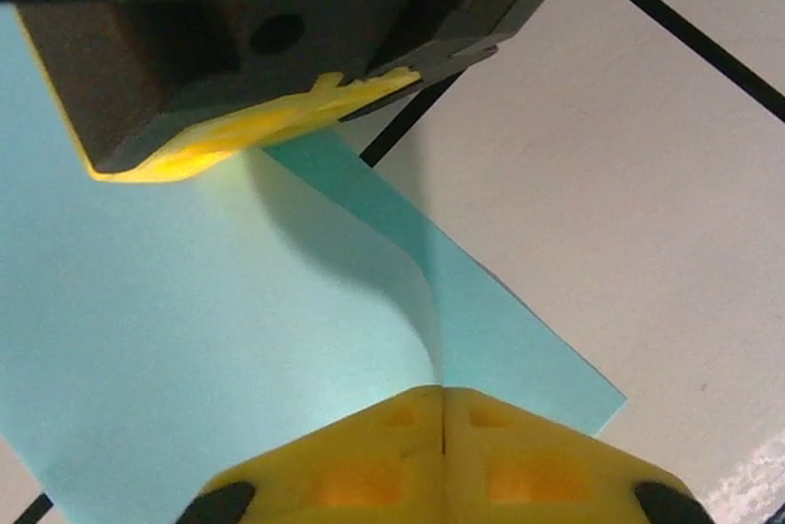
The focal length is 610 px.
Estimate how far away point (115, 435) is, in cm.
12.9
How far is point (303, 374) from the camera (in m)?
0.12
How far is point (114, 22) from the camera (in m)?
0.06
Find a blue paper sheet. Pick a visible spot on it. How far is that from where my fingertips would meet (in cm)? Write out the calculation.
Where the fingertips would meet: pixel (439, 418), depth ≈ 9.4 cm
Blue paper sheet: pixel (149, 336), depth ≈ 13.0 cm
Ahead = object depth - fingertip depth = 13.0 - 9.4 = 3.6 cm
Right of the fingertips ≈ -6.2 cm
Down from the fingertips ≈ -0.4 cm
Total distance = √(ahead² + right² + down²) = √(3.6² + (-6.2)² + (-0.4)²) = 7.2 cm
